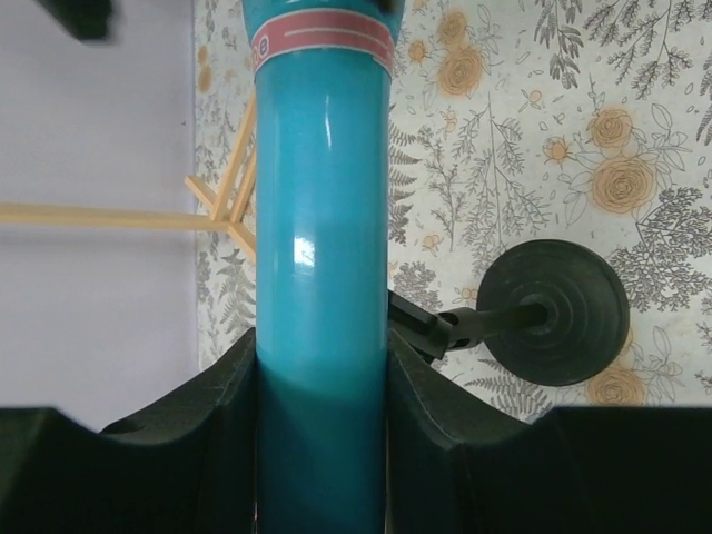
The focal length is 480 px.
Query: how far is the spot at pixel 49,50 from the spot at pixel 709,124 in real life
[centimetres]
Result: 73.0
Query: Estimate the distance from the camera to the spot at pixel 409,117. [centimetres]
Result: 46.6
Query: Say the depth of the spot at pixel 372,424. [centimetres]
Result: 11.0
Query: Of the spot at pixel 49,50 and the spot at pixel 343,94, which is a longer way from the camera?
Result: spot at pixel 49,50
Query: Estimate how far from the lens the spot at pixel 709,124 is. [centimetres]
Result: 31.1
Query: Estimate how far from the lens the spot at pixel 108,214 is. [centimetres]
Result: 53.0
